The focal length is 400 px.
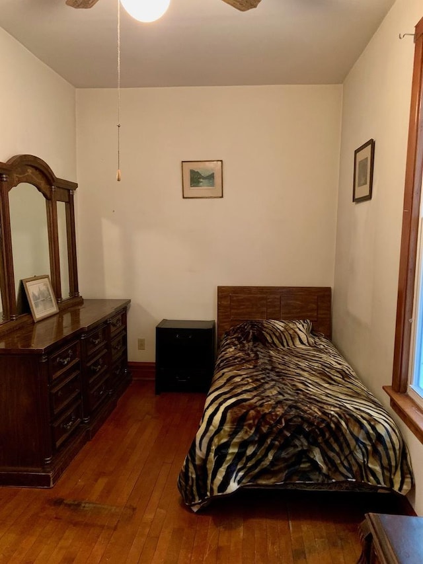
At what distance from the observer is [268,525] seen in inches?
77.5

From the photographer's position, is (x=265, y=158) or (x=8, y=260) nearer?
(x=8, y=260)

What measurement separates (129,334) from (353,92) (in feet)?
9.43

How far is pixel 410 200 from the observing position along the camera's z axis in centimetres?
197

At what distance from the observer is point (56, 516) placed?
2.03 meters

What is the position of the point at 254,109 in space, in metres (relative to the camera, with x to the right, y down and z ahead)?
(0.38, -1.54, 3.59)

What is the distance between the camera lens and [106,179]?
3760mm

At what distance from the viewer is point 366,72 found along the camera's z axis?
2807mm

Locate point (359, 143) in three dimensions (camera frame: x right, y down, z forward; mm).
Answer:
(1096, -1021, 2963)

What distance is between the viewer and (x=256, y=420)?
2.05 meters

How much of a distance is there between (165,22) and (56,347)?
2066 millimetres

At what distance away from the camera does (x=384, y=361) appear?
2326mm

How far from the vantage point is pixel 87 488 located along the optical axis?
225cm

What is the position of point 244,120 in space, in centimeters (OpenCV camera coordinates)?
(30, -145, 360)

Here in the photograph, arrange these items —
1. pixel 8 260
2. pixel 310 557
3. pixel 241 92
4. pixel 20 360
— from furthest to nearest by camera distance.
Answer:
pixel 241 92
pixel 8 260
pixel 20 360
pixel 310 557

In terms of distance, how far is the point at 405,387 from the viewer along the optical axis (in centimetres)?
204

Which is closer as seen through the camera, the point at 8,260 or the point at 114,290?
the point at 8,260

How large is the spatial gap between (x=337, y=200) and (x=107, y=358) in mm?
2414

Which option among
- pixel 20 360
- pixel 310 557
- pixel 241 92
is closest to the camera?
pixel 310 557

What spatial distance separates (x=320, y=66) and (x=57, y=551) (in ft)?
11.6

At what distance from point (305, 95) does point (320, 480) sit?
3067 mm

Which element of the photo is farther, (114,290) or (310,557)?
(114,290)

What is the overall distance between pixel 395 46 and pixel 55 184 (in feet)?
8.32
